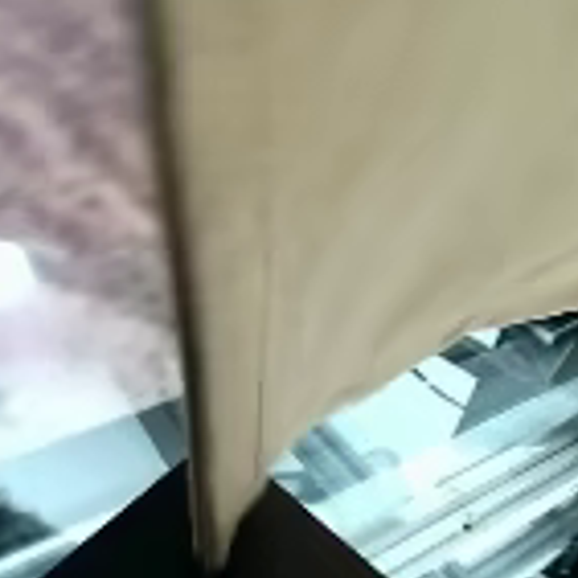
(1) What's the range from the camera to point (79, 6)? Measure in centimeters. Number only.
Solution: 19.5
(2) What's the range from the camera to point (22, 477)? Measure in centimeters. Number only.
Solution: 26.3
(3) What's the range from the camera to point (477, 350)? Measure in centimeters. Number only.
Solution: 41.5
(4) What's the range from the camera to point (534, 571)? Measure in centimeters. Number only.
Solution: 72.5
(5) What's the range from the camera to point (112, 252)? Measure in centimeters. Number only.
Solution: 23.8
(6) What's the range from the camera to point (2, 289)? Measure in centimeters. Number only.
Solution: 22.0
